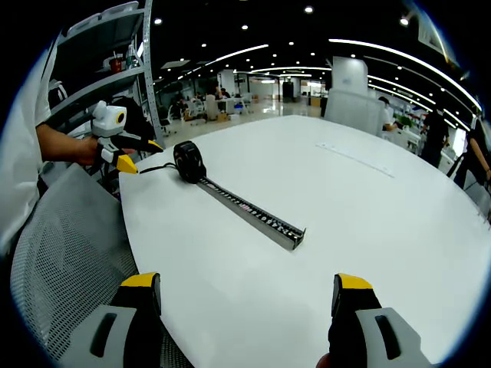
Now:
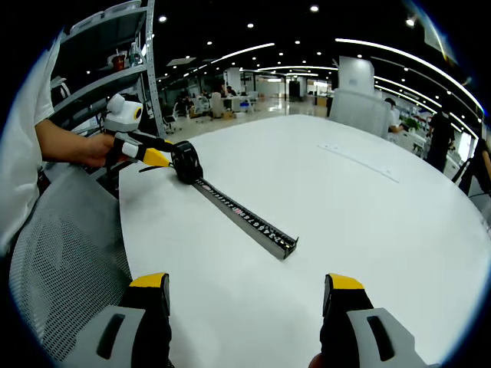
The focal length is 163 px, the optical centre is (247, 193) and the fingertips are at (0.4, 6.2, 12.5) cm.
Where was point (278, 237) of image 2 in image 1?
[286, 229]
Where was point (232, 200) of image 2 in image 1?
[238, 197]
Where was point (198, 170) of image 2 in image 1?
[201, 169]
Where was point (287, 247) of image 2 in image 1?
[295, 238]
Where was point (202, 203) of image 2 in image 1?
[207, 201]
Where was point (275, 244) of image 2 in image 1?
[284, 236]
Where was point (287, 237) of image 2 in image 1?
[295, 228]
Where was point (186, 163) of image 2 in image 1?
[190, 163]
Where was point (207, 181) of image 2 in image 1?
[211, 180]
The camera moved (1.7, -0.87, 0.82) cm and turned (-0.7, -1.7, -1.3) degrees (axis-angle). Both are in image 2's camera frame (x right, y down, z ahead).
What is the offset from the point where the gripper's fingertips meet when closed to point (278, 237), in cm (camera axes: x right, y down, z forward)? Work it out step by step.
In image 1: (286, 229)
Lens distortion: small
With the camera's turn undone = (286, 229) rotated by (0.7, 1.7, 1.3) degrees = (290, 228)
Disparity in x = 290 - 278 = 12 px
Pixels from centre = 290 - 247 = 43 px
Depth = (focal length * move right - pixels from centre * move ahead) / disparity = (163 * 1.7 - 43 * 0.82) / 12 = (277.1 - 35.26) / 12 = 241.84 / 12 = 20.2 cm
Right of the camera: about 4.0 cm
Down from the camera: about 5.6 cm
From the fingertips = (right, down, depth) - fingertips = (4.0, 5.6, 20.2) - (0.4, 6.2, 12.5) = (3.6, -0.6, 7.7) cm
Between the fingers? no
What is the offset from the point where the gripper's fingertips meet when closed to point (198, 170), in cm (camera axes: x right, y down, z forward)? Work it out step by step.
In image 1: (201, 169)
Lens distortion: small
With the camera's turn undone = (201, 169) rotated by (0.7, 1.7, 1.3) degrees = (207, 166)
Disparity in x = 207 - 198 = 9 px, too small to triangulate
Depth: about 33.4 cm
Right of the camera: about -10.6 cm
Down from the camera: about -4.9 cm
From the fingertips = (right, down, depth) - fingertips = (-10.6, -4.9, 33.4) - (0.4, 6.2, 12.5) = (-11.0, -11.1, 20.9) cm
Between the fingers? no
